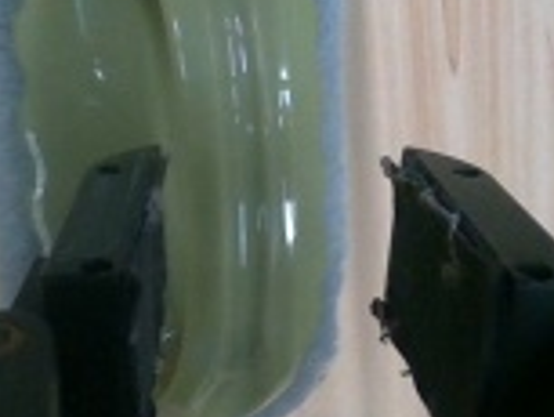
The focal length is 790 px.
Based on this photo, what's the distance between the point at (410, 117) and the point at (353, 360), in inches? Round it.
about 3 inches
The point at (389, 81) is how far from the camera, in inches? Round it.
about 10 inches
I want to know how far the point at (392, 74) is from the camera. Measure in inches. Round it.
about 10 inches
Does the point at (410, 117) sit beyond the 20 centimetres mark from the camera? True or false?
true
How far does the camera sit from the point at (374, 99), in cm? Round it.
about 24 centimetres
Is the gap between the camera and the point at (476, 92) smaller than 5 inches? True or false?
false
